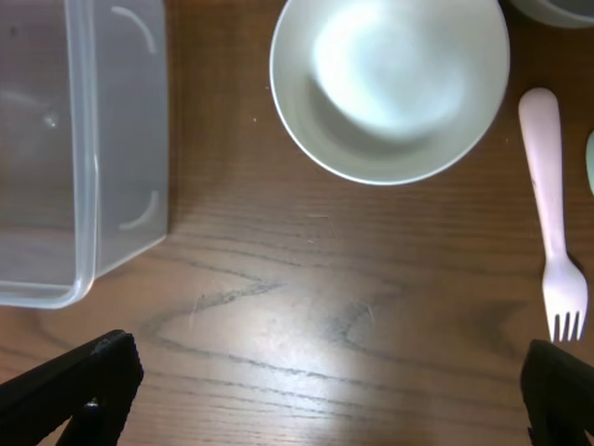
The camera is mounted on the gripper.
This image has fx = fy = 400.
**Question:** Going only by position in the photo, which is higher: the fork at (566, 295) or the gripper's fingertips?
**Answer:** the fork at (566, 295)

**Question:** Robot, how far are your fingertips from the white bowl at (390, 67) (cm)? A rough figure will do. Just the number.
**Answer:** 20

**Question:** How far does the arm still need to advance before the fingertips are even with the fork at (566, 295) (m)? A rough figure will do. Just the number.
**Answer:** 0.14

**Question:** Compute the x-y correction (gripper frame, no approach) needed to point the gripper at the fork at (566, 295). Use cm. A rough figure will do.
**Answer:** 15 to the right, then 7 down

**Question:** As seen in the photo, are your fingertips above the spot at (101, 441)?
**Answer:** yes

